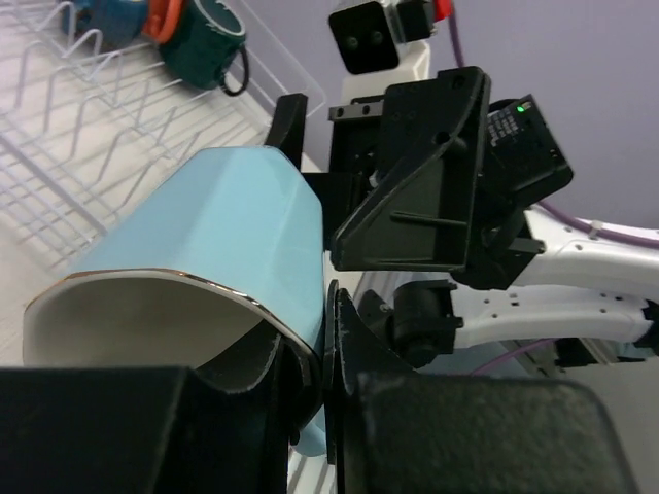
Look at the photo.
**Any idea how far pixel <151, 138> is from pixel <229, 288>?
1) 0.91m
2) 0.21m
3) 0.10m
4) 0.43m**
4

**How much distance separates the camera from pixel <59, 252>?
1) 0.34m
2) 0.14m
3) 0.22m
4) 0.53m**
1

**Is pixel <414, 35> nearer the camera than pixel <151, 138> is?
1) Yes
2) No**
1

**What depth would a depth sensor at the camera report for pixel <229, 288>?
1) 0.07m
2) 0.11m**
2

